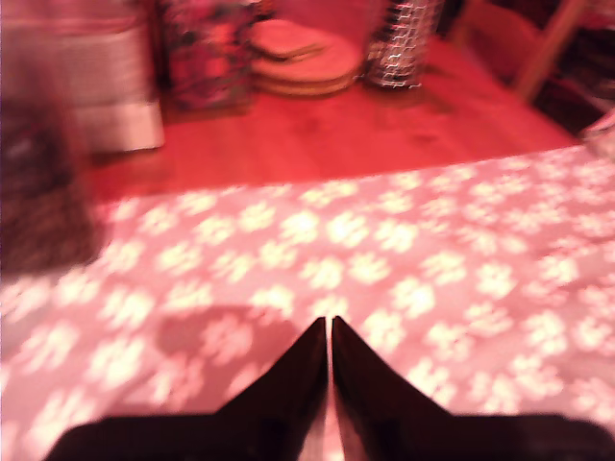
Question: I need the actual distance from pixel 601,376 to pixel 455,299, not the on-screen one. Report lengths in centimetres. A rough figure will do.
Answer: I'd say 11 cm.

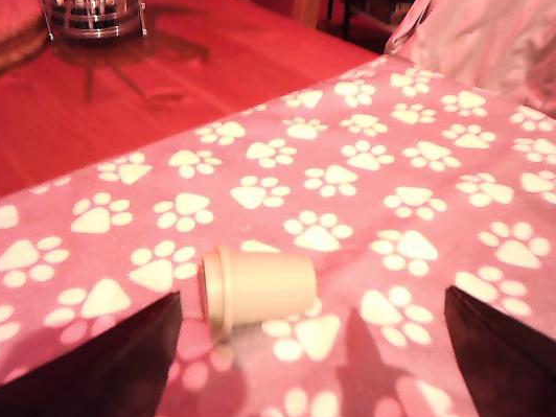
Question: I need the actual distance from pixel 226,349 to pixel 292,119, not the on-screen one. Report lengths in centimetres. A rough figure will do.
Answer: I'd say 19 cm.

